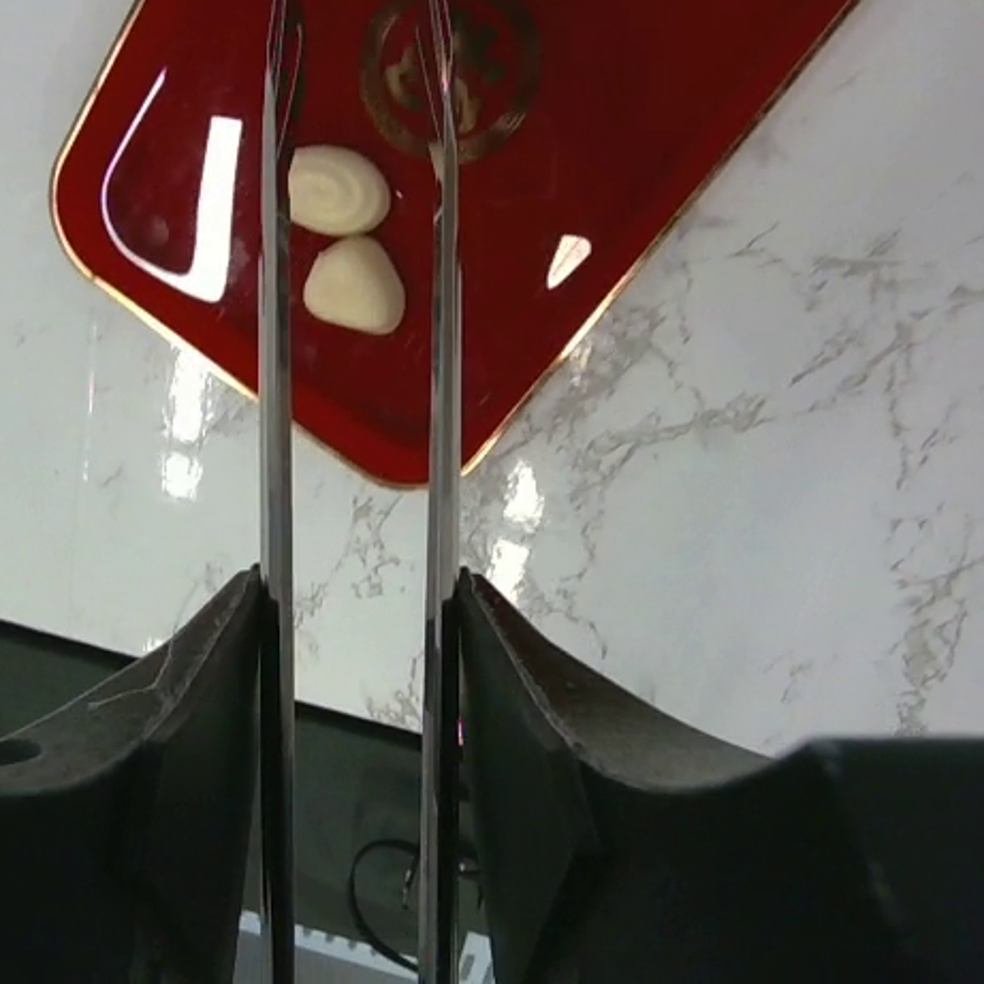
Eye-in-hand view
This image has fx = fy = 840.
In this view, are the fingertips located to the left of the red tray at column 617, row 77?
yes
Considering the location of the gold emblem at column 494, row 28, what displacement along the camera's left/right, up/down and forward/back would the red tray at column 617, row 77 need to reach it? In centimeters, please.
left: 3.7 cm; up: 1.5 cm; forward: 0.0 cm
